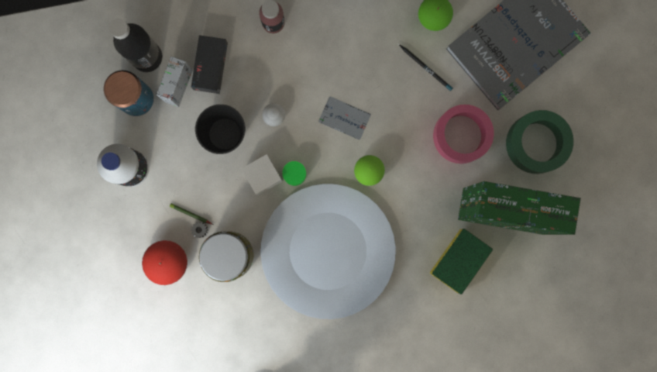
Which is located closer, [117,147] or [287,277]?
[117,147]

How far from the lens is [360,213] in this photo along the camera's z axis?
1618 millimetres

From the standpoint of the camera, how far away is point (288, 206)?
1.614 meters

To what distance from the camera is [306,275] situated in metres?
1.617

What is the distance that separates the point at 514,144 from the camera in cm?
158.9

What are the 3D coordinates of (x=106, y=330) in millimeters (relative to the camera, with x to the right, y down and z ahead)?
(-411, 268, 1612)

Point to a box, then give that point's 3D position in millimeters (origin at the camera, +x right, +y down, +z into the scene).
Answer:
(174, 81), at (-273, -185, 1548)

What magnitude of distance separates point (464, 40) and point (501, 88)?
113 millimetres

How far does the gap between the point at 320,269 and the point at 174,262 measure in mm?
268

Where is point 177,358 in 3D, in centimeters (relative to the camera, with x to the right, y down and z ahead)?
(-27.9, 31.9, 161.0)

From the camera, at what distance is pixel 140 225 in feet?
5.327

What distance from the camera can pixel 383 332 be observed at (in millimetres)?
1616

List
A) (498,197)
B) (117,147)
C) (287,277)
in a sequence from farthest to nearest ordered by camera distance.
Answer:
(287,277)
(117,147)
(498,197)

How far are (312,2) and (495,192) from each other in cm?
52.2

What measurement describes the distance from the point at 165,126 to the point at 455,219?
57.0 cm

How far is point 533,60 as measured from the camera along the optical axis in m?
1.621

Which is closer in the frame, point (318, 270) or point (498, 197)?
point (498, 197)

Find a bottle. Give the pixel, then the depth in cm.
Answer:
(272,16), 154.8 cm

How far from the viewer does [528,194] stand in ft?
4.655
